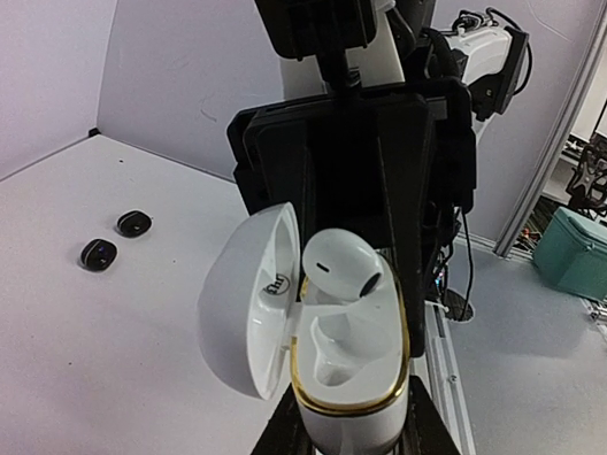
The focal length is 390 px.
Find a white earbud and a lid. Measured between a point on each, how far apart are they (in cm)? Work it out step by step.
White earbud: at (340, 262), depth ≈ 8.3 cm
Lid: at (251, 285), depth ≈ 7.0 cm
Gap in the image plane ≈ 1.7 cm
Depth gap = 8.3 - 7.0 = 1.3 cm
Distance = √(gap in the image plane² + depth gap²) = √(1.7² + 1.3²) = 2.1 cm
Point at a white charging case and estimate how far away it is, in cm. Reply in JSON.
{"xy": [346, 348], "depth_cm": 6.8}
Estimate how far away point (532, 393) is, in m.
0.503
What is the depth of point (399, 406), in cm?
6.2
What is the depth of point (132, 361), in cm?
35.4
